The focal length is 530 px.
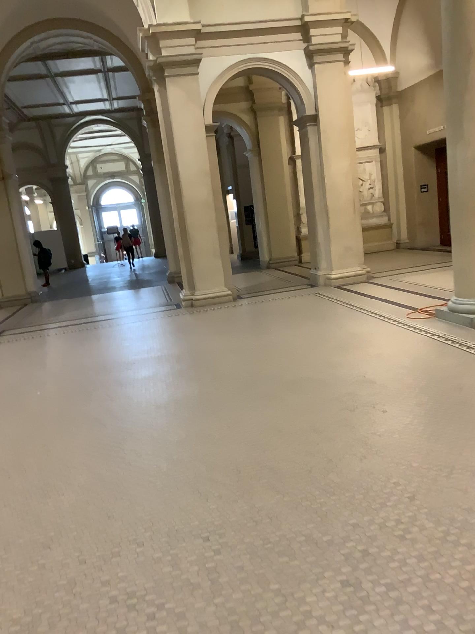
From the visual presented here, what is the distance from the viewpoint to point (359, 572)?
220cm

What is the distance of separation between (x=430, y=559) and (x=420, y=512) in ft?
1.14

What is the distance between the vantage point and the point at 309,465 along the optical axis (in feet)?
10.3

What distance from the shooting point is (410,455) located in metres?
3.11

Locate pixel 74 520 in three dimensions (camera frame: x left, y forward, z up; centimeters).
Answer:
(88, 286, -114)

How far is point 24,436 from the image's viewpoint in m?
4.14

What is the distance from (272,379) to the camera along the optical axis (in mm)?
4801

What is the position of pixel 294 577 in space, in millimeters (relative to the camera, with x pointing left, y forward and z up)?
(-243, 2211, -1119)

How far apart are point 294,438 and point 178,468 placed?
2.62 ft

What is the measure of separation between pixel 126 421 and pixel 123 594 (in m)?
2.03

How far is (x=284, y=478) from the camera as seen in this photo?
302cm

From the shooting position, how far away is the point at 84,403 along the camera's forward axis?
185 inches

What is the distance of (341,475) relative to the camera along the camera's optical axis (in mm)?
2977

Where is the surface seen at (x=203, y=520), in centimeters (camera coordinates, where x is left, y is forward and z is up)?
(17, 270, -108)

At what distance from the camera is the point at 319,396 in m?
4.25

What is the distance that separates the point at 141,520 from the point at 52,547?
451 mm

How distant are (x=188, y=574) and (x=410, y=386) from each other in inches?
101
